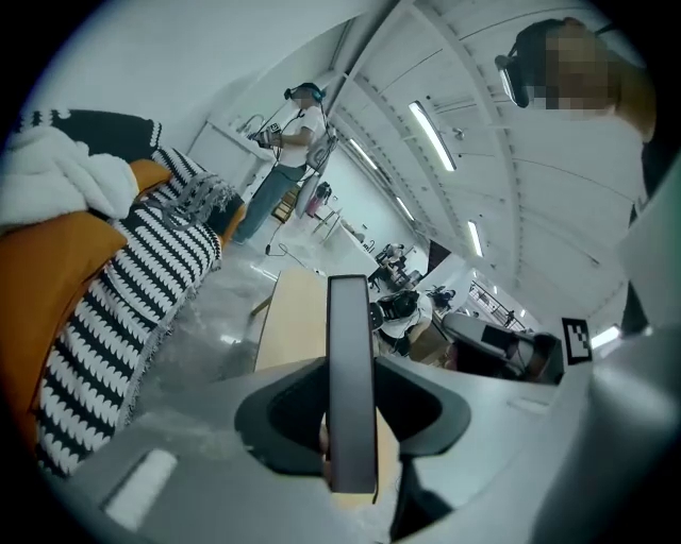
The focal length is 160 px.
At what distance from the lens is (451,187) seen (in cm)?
267.0

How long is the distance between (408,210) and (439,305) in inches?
147.64

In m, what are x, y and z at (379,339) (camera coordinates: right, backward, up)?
(0.399, -1.652, -0.707)

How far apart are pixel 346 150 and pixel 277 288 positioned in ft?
16.348

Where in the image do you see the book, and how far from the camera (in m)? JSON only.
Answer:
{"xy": [351, 361], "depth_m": 0.101}

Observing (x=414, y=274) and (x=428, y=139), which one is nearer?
(x=428, y=139)

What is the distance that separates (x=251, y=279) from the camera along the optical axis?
1172 mm

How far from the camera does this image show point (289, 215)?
2.680 m

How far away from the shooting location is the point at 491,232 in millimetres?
2521

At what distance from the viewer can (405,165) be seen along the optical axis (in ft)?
10.947

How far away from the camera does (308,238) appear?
9.913 feet

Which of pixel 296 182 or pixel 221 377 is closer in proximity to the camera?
pixel 221 377

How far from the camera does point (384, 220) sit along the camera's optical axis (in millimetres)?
4617

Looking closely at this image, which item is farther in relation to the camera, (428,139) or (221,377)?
(428,139)

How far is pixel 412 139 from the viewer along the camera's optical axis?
2.401m

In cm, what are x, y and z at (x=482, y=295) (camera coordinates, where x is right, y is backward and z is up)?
(416.1, -389.5, -64.4)

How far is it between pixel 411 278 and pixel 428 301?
326.2 centimetres

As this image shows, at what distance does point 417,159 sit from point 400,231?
2.312 metres
